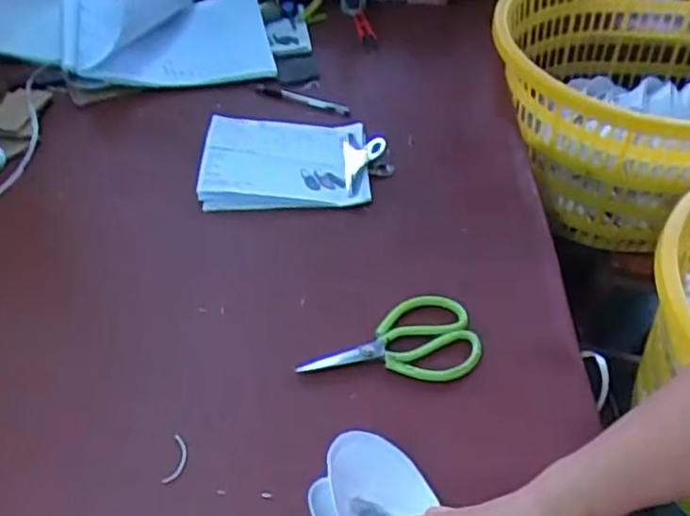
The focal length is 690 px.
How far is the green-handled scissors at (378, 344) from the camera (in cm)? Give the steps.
Opposite edges: (303, 364), (468, 373)
Real size across the view ≈ 17.4 cm
Size in the image = √((468 − 303)² + (373 − 364)²) = 165 px
Distance = focal length × real size / size in the image = 690 × 17.4 / 165 = 72.8 cm
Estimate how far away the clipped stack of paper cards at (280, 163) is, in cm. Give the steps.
Opposite edges: (205, 139), (386, 148)
Real size across the view ≈ 24.5 cm
Size in the image = √((386 − 205)² + (148 − 139)²) = 181 px
Distance = focal length × real size / size in the image = 690 × 24.5 / 181 = 93.4 cm
